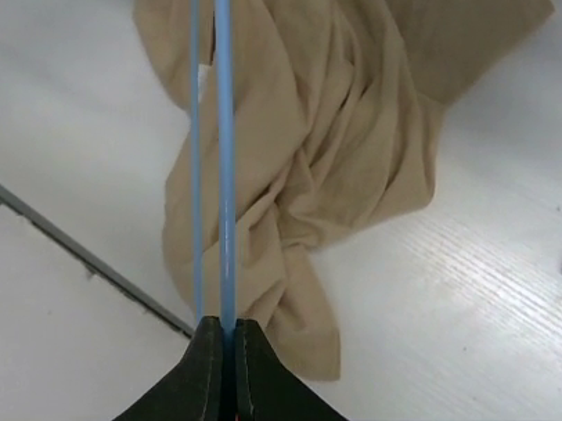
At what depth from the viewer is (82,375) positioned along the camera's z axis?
1.555ft

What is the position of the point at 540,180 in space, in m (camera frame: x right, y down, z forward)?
(0.194, -0.022, 0.424)

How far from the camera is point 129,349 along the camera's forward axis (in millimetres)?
468

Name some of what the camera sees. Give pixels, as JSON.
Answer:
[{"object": "hanger", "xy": [224, 112]}]

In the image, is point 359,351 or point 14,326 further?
point 14,326

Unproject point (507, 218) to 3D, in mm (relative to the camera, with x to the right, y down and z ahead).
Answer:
(171, 6, 425)

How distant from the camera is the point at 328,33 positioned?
41.9cm

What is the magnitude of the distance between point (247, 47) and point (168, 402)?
1.290ft

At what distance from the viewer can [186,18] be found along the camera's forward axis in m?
0.450

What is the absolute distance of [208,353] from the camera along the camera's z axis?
0.107m

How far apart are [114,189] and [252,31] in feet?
0.621

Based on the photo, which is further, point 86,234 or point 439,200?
point 86,234

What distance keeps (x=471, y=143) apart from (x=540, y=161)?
5.1 cm

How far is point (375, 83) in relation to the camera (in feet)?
1.417

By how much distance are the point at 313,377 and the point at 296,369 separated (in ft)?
0.048

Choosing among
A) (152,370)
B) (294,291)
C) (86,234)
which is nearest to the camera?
(294,291)

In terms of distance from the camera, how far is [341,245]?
447 millimetres

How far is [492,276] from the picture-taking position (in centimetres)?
42.1
